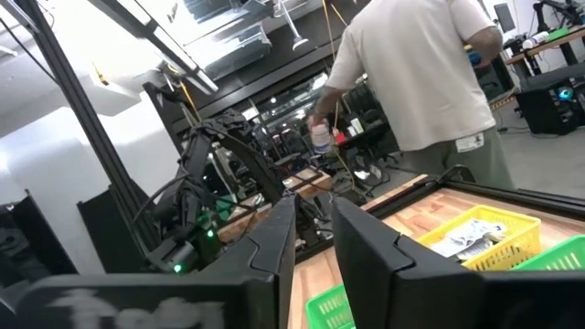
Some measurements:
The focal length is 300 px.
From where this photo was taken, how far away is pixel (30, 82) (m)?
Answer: Approximately 3.098m
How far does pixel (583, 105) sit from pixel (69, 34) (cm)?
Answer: Approximately 463.9cm
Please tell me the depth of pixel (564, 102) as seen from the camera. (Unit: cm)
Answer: Approximately 280.0cm
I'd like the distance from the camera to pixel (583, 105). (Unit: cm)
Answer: Approximately 278.5cm
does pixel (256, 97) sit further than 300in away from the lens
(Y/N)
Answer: N
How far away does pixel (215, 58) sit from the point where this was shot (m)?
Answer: Approximately 3.883m
